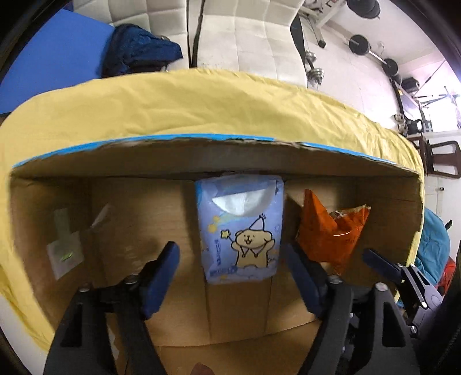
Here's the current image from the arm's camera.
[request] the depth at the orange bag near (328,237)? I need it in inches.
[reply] 5.9
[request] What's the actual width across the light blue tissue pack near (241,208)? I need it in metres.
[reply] 0.068
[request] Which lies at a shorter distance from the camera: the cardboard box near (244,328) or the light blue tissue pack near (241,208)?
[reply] light blue tissue pack
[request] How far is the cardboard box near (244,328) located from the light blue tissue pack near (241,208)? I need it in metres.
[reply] 0.185
